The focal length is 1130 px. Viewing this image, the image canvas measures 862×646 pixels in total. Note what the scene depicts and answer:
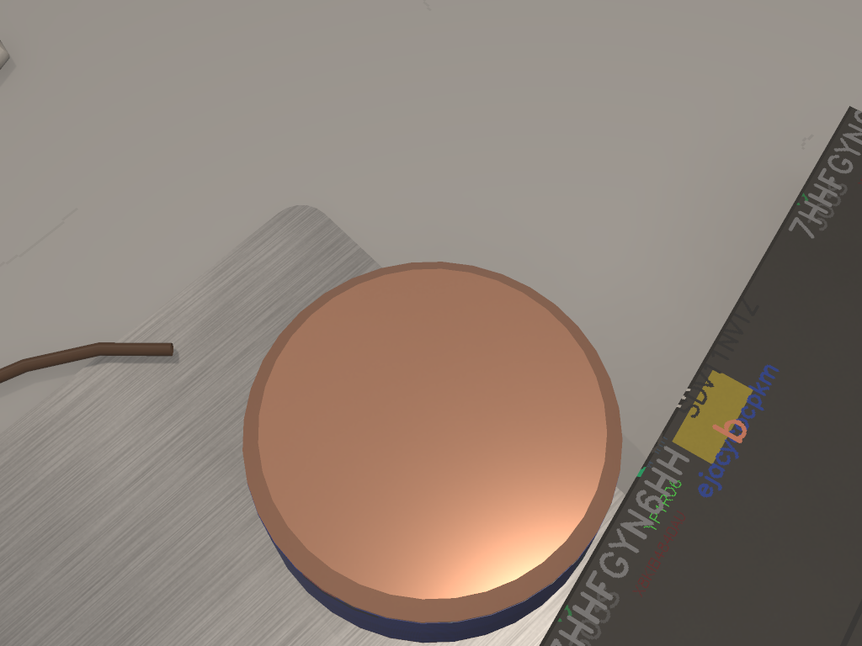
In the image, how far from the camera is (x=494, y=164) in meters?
0.319

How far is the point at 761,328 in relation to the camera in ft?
0.861

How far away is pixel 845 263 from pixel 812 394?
0.036m

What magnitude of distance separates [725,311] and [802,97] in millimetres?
76

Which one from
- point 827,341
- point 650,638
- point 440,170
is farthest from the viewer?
point 440,170

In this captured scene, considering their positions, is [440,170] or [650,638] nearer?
[650,638]

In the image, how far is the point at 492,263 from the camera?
306 mm

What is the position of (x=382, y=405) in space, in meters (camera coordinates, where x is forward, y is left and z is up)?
(0.250, 0.011, -0.018)

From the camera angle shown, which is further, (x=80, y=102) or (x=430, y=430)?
(x=80, y=102)

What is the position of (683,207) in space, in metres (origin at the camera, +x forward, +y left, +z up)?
(0.313, -0.070, 0.032)

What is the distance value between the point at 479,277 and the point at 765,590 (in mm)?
93

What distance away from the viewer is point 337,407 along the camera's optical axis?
25.0 centimetres

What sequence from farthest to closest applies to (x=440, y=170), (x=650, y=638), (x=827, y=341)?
(x=440, y=170), (x=827, y=341), (x=650, y=638)

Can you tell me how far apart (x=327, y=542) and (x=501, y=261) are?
10.2 cm

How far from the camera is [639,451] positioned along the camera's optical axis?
0.931ft

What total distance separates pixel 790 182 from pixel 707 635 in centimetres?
14.1

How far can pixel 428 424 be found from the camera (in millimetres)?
249

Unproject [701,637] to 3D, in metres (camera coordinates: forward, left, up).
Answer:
(0.233, -0.056, -0.065)

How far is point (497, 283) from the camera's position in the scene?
0.263 meters

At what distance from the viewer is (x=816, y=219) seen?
0.901 feet

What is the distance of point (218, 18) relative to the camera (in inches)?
13.41

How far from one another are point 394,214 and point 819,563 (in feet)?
0.470
